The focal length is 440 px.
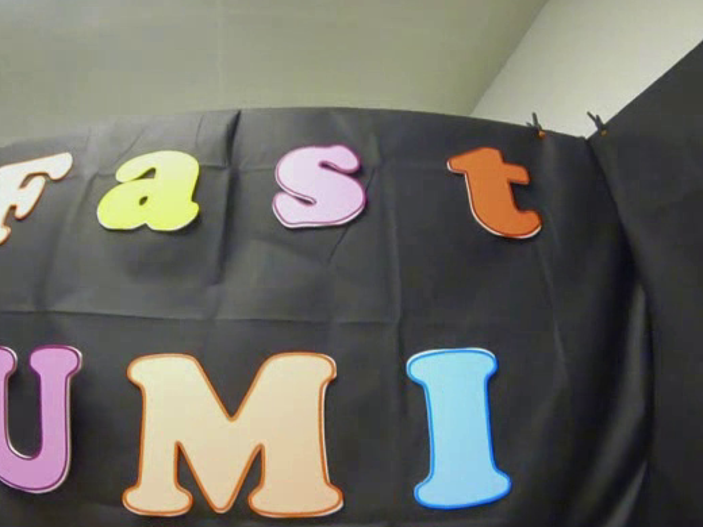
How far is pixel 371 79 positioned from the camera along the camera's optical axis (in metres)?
2.254

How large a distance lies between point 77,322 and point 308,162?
0.616 metres

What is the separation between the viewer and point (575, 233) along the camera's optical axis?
34.04 inches

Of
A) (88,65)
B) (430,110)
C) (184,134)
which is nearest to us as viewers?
(184,134)

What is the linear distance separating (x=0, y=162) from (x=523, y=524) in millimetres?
1616

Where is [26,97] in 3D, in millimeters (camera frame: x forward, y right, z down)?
(1968, -1913, -1351)

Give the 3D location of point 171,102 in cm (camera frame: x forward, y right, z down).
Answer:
(230.7, -102.1, -117.1)

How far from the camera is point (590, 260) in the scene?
82.5cm

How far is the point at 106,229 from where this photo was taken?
0.819m

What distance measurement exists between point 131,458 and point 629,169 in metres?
1.237

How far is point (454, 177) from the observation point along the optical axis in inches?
37.44

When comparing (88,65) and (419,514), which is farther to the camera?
(88,65)

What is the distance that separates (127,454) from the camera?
58.0 centimetres

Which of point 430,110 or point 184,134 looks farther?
point 430,110

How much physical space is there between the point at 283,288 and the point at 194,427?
325mm

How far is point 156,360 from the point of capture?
2.211 ft

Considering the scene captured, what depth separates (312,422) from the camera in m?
0.660

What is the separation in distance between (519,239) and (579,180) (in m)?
0.292

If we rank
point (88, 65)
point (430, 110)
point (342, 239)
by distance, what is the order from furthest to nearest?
point (430, 110) → point (88, 65) → point (342, 239)

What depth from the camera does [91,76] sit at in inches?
77.74

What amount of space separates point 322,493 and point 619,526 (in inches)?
23.66

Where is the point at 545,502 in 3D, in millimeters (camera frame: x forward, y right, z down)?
(595, 362, 442)
